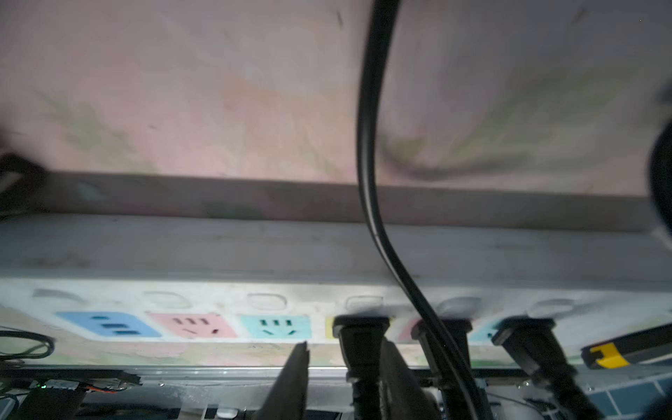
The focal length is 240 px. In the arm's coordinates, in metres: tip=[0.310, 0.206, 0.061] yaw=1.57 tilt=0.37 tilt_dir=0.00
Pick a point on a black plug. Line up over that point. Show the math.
Black plug: at (359, 331)
Spot straight below the gripper: (339, 311)
Offset right in the image ≈ 0.010 m
Offset up in the image ≈ -0.011 m
Image right, in the arm's axes = (cos(yaw), sin(yaw)) = (cos(1.57), sin(1.57)) = (0.001, 1.000)
Image up, in the arm's axes = (-sin(yaw), cos(yaw)) = (-1.000, 0.001)
Move = offset right × image right + offset up × image up = 0.010 × (0.001, 1.000) + (-0.011) × (-1.000, 0.001) = (0.011, 0.010) m
Target = tip + move = (0.310, 0.206) + (0.011, 0.010) = (0.321, 0.216) m
Length of the move = √(0.011² + 0.010²) = 0.015 m
Lined up before moving (within 0.02 m)? 0.015 < 0.02, so yes
